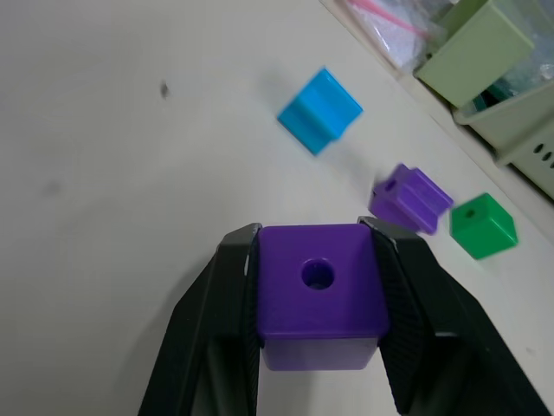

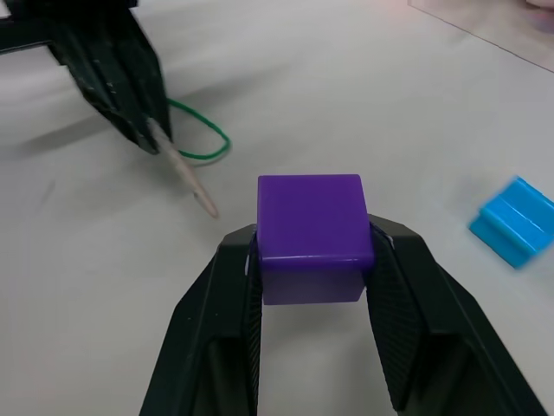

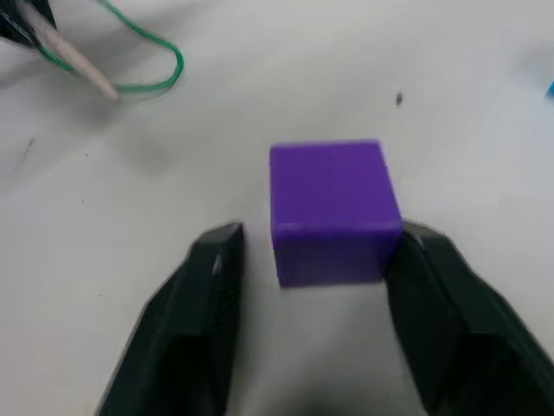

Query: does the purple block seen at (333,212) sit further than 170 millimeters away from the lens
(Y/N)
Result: N
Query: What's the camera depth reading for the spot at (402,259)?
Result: 79 millimeters
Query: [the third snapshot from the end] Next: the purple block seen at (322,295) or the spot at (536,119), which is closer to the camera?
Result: the purple block seen at (322,295)
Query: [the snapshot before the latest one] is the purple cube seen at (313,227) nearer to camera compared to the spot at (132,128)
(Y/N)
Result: Y
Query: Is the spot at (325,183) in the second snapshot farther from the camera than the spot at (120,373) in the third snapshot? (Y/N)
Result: Y
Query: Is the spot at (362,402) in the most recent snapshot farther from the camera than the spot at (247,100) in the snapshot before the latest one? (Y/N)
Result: N
